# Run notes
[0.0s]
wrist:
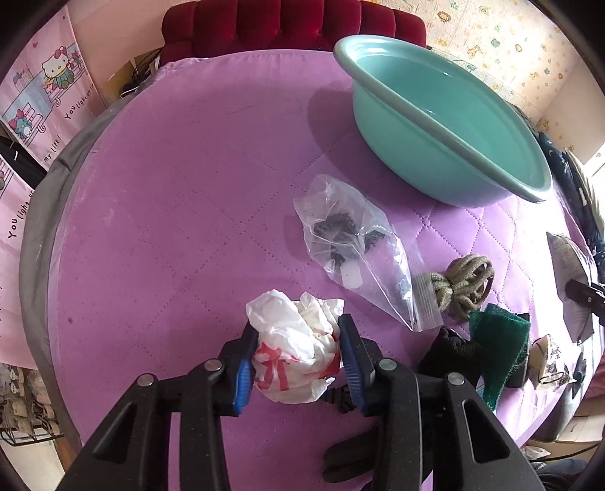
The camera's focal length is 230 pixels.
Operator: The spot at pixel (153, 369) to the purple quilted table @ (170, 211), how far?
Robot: I'd say 13.0 centimetres.
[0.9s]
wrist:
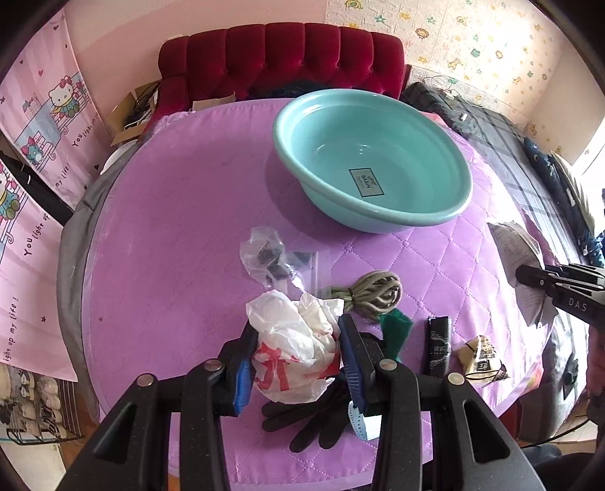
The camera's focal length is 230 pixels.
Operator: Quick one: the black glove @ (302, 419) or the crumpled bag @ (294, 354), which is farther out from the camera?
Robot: The black glove, by depth.
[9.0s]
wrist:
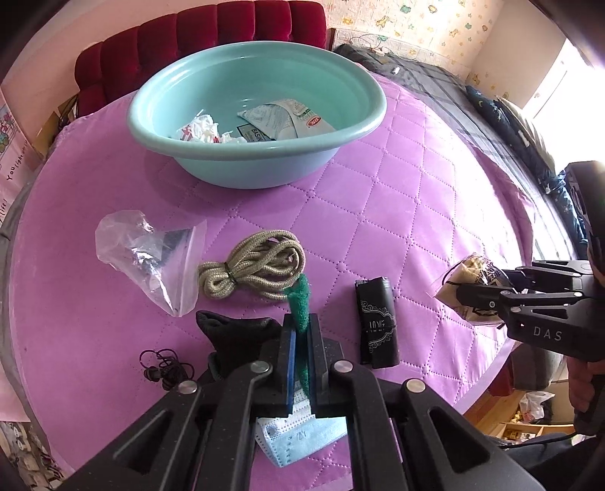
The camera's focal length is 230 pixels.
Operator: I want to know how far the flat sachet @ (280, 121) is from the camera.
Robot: It's 23.5 centimetres away.
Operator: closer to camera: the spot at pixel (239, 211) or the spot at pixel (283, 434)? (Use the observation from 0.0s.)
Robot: The spot at pixel (283, 434), it seems.
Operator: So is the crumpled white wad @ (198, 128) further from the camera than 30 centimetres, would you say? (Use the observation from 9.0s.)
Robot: No.
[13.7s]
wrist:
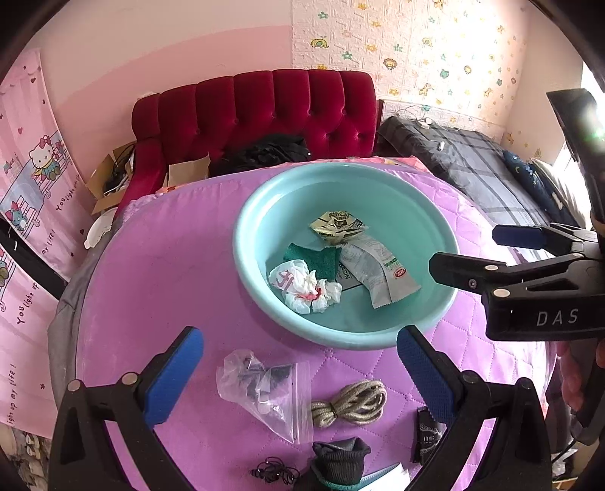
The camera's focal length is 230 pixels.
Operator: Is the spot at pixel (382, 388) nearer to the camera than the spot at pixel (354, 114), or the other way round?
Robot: That's the spot at pixel (382, 388).
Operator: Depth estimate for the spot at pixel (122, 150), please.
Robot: Roughly 93.3 centimetres.
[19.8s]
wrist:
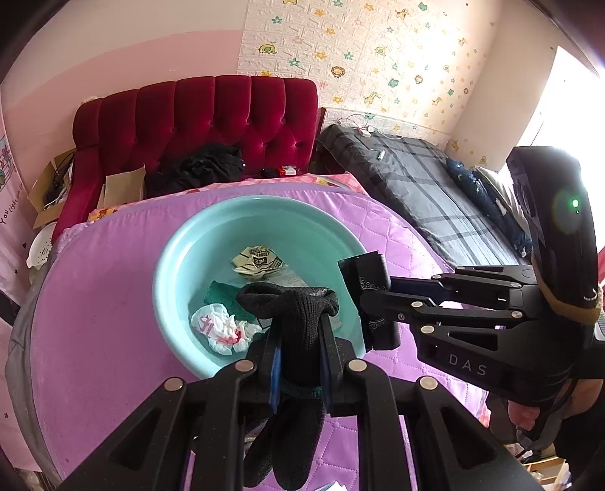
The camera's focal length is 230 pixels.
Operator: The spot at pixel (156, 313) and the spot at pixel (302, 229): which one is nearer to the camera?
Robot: That would be the spot at pixel (156, 313).
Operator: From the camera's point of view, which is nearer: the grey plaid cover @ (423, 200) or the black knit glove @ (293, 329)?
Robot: The black knit glove is the nearer one.
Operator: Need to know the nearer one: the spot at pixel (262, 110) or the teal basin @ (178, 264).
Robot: The teal basin @ (178, 264).
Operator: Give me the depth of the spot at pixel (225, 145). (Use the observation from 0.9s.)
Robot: Looks like 35.6 centimetres.
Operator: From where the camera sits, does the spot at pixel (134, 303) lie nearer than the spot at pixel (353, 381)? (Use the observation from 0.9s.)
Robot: No.
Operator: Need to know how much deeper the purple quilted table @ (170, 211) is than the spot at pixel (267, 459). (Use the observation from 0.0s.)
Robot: Close to 5.3 centimetres.
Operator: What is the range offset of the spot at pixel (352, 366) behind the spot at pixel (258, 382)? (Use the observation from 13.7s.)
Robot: 4.6 centimetres.
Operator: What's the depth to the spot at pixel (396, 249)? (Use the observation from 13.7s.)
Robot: It's 33.6 centimetres away.
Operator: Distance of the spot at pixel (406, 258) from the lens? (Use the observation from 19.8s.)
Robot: It's 43.8 centimetres away.
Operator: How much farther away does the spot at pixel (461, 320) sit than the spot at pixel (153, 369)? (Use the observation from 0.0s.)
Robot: Roughly 2.8 centimetres.
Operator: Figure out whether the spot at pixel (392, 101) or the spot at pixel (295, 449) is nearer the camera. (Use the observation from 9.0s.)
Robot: The spot at pixel (295, 449) is in front.
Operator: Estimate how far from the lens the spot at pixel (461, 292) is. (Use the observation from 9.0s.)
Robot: Roughly 15.4 centimetres from the viewpoint.
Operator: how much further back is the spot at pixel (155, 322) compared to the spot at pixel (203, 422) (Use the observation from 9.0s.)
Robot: Just about 12.0 centimetres.
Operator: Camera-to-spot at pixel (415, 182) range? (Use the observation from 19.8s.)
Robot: Somewhere near 113.2 centimetres.
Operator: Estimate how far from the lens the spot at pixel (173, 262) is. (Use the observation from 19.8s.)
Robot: That's 25.3 centimetres.
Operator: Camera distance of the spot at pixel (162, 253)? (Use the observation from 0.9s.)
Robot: Its depth is about 27.1 centimetres.
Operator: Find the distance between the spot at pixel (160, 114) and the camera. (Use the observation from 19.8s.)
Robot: Somewhere near 72.8 centimetres.
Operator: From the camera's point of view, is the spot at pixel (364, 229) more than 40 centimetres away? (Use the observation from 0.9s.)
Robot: No.
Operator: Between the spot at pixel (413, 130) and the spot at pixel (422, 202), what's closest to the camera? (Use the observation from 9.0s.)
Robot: The spot at pixel (422, 202), it seems.
